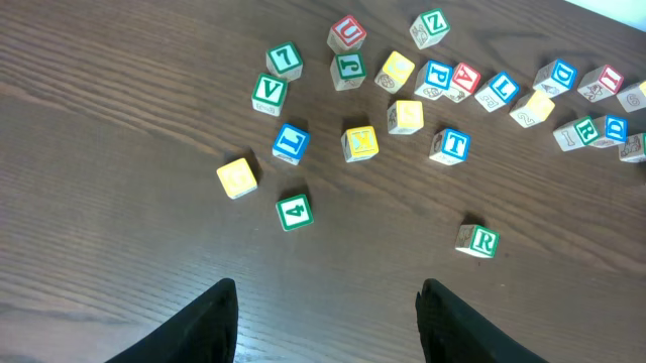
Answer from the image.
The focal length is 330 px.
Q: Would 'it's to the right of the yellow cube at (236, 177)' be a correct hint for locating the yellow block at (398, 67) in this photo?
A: Yes
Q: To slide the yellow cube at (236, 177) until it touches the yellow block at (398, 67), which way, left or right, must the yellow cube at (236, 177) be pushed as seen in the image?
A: Right
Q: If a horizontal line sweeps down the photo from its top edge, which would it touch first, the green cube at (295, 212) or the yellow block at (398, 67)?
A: The yellow block
